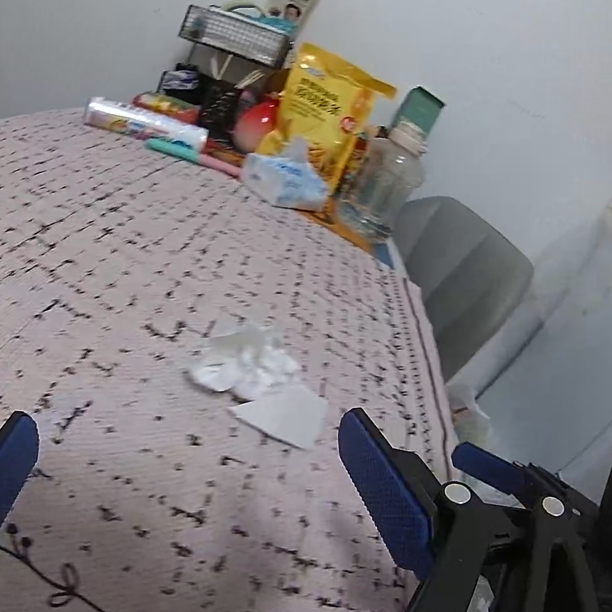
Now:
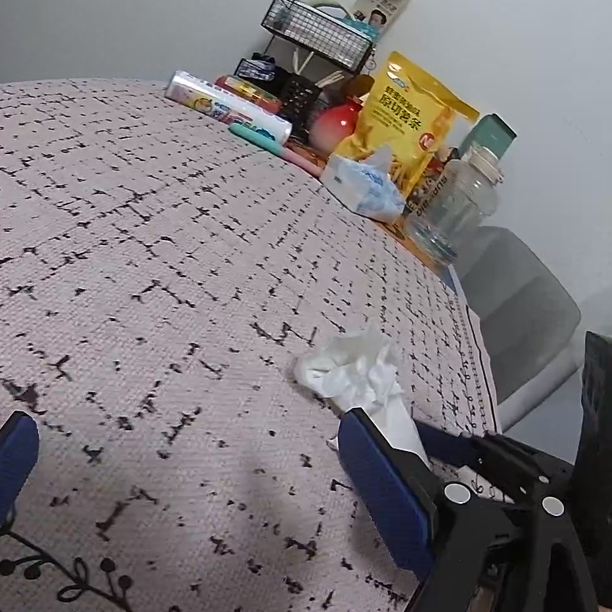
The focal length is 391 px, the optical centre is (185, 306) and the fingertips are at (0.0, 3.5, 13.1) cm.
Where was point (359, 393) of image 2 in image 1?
[253, 379]
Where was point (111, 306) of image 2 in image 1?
[16, 326]
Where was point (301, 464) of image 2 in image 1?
[188, 443]
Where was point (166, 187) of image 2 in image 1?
[73, 214]
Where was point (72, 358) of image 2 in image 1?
out of view
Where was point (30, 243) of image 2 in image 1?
out of view
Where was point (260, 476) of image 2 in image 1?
[145, 454]
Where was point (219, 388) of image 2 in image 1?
[109, 383]
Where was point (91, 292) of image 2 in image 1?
[0, 316]
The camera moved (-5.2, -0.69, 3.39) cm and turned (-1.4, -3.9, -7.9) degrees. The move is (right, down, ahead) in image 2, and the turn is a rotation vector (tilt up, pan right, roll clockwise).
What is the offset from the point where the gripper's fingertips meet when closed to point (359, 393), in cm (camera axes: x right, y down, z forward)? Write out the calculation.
In image 1: (253, 379)
Lens distortion: too large to triangulate
Depth by eye ≈ 20.4 cm
Right of the camera ≈ 9.9 cm
Down from the camera ≈ 5.0 cm
From the fingertips = (right, down, depth) − fingertips = (9.9, 5.0, 20.4) − (0.0, 3.5, 13.1) = (9.9, 1.5, 7.3) cm
Would closing now pinch that exact spot? no
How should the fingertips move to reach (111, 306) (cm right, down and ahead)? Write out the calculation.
In image 1: (16, 326)
Lens distortion: too large to triangulate
Depth by eye ≈ 19.9 cm
Right of the camera = (x − centre x) × depth / focal length = (111 − 185) × 19.9 / 391 = -3.8 cm
Down from the camera = (y − centre y) × depth / focal length = (306 − 306) × 19.9 / 391 = 0.0 cm
From the fingertips = (right, down, depth) − fingertips = (-3.8, 0.0, 19.9) − (0.0, 3.5, 13.1) = (-3.8, -3.5, 6.8) cm
Would closing now pinch that exact spot? no
